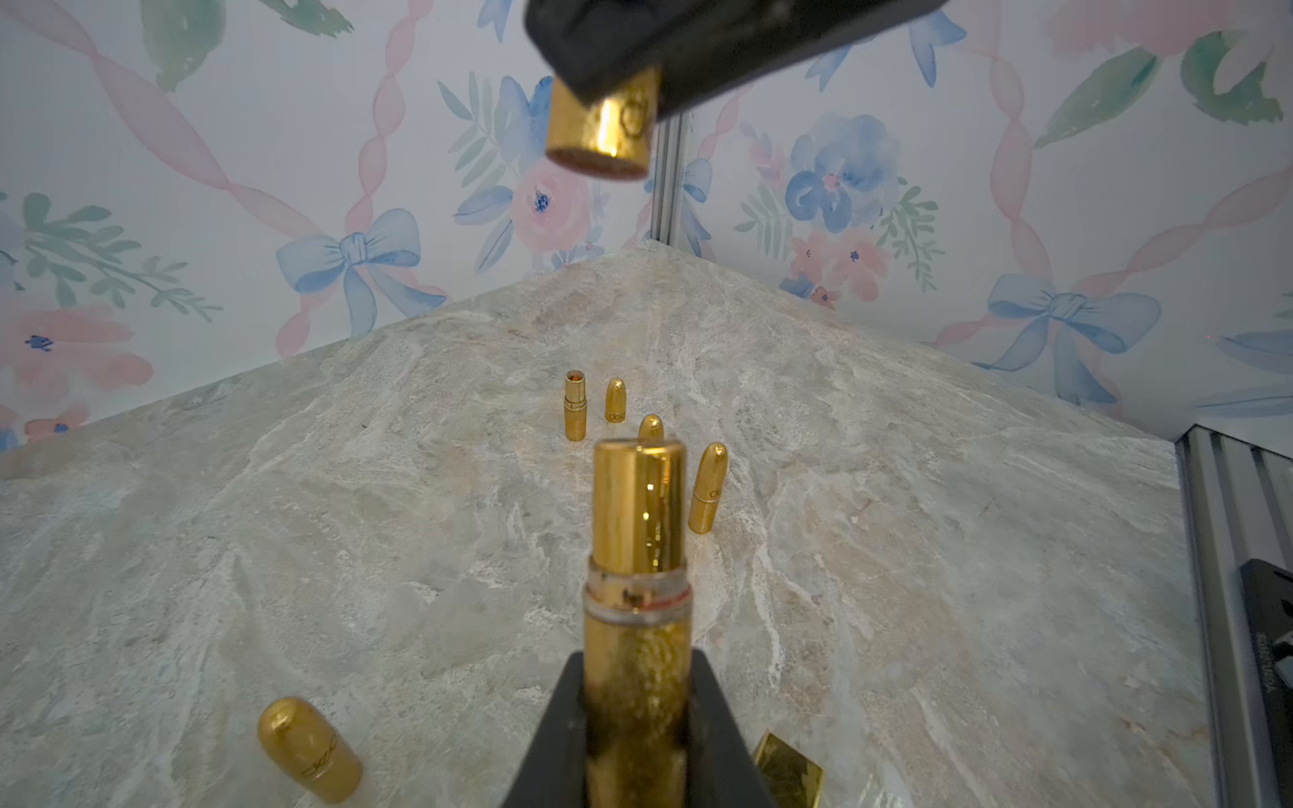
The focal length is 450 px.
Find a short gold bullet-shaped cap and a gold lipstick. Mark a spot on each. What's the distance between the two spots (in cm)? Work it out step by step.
Short gold bullet-shaped cap: at (711, 473), depth ≈ 30.0 cm
Gold lipstick: at (640, 590), depth ≈ 6.9 cm
Offset in the image plane ≈ 5.0 cm
Depth offset = 30.0 - 6.9 = 23.1 cm
Total distance = √(offset in the image plane² + depth offset²) = √(5.0² + 23.1²) = 23.6 cm
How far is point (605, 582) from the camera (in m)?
0.07
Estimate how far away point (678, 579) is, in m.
0.07
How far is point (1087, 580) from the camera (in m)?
0.32
